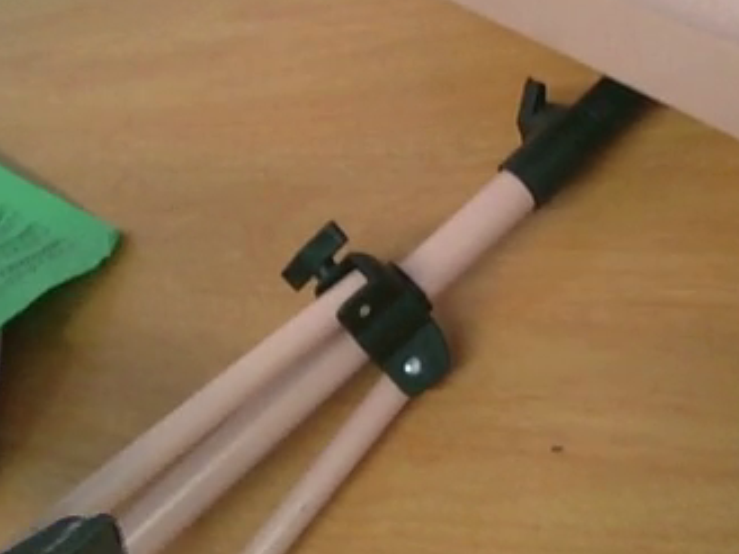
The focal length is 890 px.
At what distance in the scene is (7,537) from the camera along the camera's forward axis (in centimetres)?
42.4

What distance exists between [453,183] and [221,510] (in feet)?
0.558

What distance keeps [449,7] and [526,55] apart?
0.073 metres

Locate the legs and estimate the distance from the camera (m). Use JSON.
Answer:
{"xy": [262, 424], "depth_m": 0.329}

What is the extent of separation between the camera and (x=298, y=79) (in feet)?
1.667

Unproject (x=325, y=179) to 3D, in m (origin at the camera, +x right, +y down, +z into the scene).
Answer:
(-0.021, -0.049, 0.448)

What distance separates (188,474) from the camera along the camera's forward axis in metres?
0.322

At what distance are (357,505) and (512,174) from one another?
139mm

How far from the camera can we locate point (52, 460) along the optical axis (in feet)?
1.432

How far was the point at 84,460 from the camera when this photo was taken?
0.425m

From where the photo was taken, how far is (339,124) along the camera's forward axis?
46.8 centimetres

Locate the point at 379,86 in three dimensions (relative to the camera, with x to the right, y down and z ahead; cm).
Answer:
(0.6, -10.1, 46.8)

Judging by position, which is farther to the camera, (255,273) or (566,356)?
(255,273)

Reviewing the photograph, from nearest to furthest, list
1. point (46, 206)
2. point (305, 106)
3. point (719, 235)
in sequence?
point (719, 235) → point (305, 106) → point (46, 206)

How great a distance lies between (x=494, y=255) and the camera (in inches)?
14.40

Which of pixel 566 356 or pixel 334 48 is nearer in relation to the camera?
pixel 566 356

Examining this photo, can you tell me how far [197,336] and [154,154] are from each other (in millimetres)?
153

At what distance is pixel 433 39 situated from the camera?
0.468m
